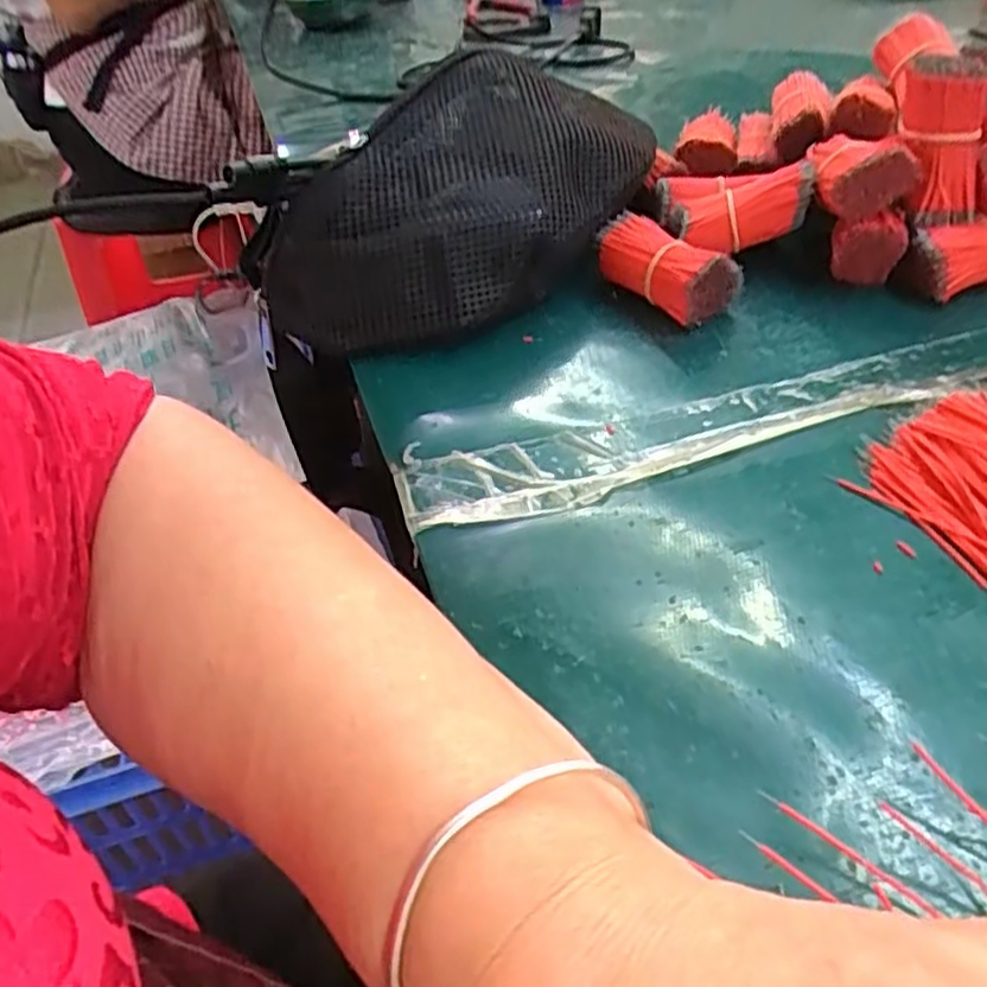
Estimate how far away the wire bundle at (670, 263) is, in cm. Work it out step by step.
Edge pixels: (602, 229), (728, 305)
Real size ≈ 7.4 cm
Size in pixels = √((728 - 602)² + (305 - 229)²) = 147 px
Focal length ≈ 820 px
Depth = focal length · real size / size in pixels = 820 · 7.4 / 147 = 41.3 cm
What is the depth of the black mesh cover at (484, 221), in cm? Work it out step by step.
Edge pixels: (309, 346), (589, 91)
Real size ≈ 19.5 cm
Size in pixels = √((589 - 309)² + (346 - 91)²) = 379 px
Depth = focal length · real size / size in pixels = 820 · 19.5 / 379 = 42.2 cm
